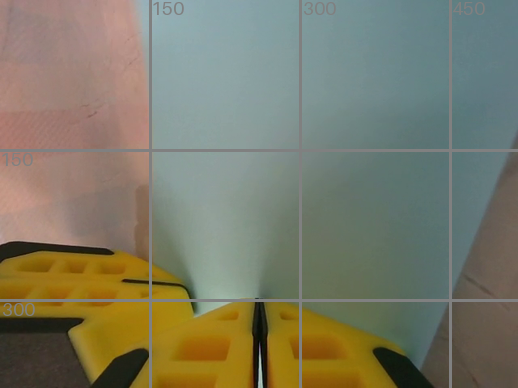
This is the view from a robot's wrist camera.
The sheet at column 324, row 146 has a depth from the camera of 7.0 centimeters.
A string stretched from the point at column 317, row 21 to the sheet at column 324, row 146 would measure 2.5 centimeters.
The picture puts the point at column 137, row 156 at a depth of 11.5 centimeters.
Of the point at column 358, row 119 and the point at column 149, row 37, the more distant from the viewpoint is the point at column 149, row 37.
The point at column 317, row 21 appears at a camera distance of 6.3 centimeters.
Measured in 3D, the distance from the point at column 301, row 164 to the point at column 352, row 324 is 4.1 centimeters.
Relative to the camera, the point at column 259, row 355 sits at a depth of 8.2 centimeters.
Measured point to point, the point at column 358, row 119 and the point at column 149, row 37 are 7.0 centimeters apart.
